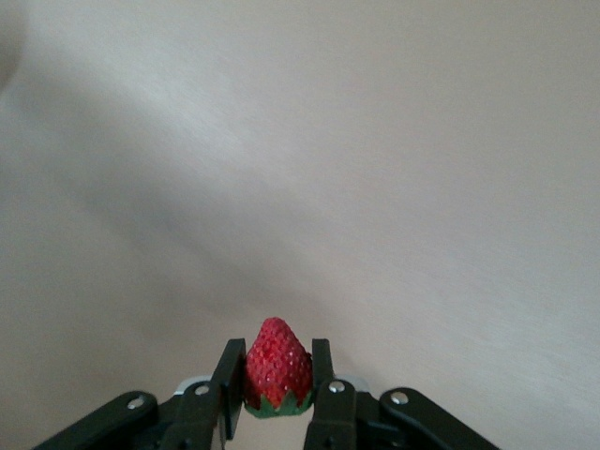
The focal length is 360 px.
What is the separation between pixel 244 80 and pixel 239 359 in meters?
0.19

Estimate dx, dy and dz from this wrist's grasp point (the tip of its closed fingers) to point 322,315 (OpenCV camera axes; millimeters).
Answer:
(24, -4, 63)

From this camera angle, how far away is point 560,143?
0.22 metres

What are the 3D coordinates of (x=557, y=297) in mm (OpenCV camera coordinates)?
(149, 42, 210)

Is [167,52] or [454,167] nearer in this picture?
[454,167]

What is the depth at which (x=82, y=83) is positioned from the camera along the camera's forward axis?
10.59 inches

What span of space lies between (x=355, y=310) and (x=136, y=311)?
0.15 metres

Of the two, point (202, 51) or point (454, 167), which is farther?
point (202, 51)

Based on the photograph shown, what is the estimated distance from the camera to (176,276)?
0.795 ft

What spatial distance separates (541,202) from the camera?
21.7 centimetres

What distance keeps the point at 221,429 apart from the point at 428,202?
17.2cm

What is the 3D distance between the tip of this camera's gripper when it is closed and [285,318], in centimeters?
6.5

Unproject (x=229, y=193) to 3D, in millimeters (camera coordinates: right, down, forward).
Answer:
(-49, -22, 244)

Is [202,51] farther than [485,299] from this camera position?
Yes

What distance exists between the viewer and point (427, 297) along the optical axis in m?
0.22

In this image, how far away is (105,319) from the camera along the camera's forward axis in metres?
0.25

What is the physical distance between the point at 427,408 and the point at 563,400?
15.7 cm

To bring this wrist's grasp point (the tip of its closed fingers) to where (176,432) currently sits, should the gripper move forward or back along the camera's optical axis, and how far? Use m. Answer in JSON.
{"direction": "back", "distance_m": 0.074}

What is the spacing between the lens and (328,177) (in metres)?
0.24

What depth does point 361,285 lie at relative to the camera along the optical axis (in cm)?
22.5

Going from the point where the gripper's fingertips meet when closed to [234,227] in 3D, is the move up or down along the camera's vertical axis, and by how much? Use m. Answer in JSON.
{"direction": "up", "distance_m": 0.059}

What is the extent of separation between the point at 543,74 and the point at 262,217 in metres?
0.20

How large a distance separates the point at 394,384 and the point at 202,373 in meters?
0.12

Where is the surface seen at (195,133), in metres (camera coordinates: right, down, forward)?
(-0.075, -0.065, 0.252)

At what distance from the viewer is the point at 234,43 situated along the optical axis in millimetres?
256
